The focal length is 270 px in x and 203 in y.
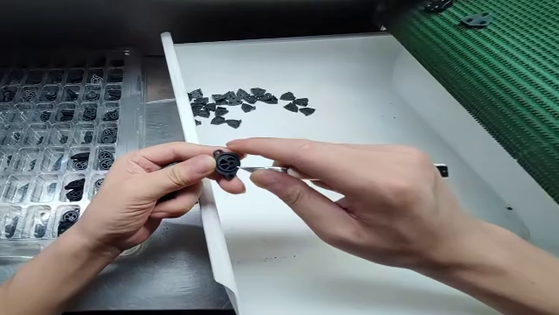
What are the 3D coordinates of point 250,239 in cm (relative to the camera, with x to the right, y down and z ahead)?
(-3.4, 12.8, 33.5)

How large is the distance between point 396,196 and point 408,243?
4.2 cm

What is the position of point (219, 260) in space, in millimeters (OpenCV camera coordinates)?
(-43, 104, 207)

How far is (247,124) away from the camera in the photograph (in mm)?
429

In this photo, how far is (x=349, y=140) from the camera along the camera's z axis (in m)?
0.471

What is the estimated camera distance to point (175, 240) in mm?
306

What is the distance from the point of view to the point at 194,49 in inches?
18.32

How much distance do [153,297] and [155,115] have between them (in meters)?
0.338

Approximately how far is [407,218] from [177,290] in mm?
242

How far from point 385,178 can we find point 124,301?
0.952 ft

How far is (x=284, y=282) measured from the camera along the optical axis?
0.265 metres

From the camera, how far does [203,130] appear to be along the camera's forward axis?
39.8 cm

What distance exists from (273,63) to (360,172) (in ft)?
1.330

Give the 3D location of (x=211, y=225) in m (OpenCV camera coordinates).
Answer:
(-0.052, 0.074, 0.220)

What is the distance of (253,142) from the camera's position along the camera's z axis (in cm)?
18.7

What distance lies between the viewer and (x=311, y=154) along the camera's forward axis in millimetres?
174

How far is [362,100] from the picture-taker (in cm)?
52.2
